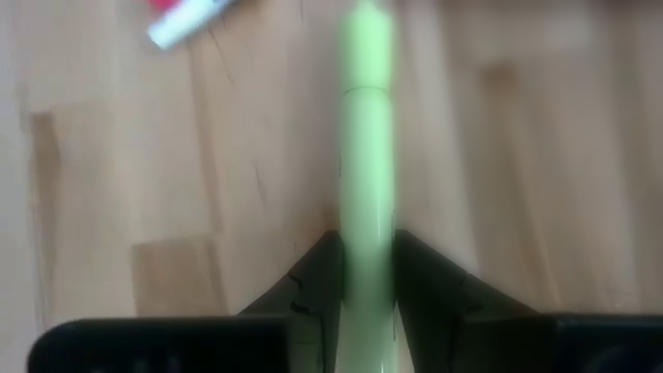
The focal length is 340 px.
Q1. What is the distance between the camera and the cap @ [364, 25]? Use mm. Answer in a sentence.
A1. The cap @ [364, 25] has a depth from the camera of 100 millimetres.

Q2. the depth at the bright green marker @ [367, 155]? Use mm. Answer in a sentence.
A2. Seen from the camera, the bright green marker @ [367, 155] lies at a depth of 95 millimetres.

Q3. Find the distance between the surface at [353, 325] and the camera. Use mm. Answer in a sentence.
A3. In camera coordinates, the surface at [353, 325] has a depth of 92 millimetres.

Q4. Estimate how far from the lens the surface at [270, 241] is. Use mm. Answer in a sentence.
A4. The estimated depth of the surface at [270, 241] from the camera is 121 millimetres.

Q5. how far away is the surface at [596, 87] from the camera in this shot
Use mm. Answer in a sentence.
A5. Along the camera's viewing axis, the surface at [596, 87] is 101 millimetres out.

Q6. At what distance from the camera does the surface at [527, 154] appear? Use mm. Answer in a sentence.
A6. In this image, the depth of the surface at [527, 154] is roughly 104 millimetres.

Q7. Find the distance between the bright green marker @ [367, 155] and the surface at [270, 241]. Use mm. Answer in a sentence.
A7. A string stretched from the bright green marker @ [367, 155] to the surface at [270, 241] would measure 50 millimetres.

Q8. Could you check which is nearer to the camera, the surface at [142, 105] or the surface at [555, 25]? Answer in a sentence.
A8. Comparing the surface at [142, 105] and the surface at [555, 25], the smaller distance from the camera belongs to the surface at [555, 25].

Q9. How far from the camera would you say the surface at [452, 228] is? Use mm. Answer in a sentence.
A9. From the lens, the surface at [452, 228] is about 108 millimetres away.

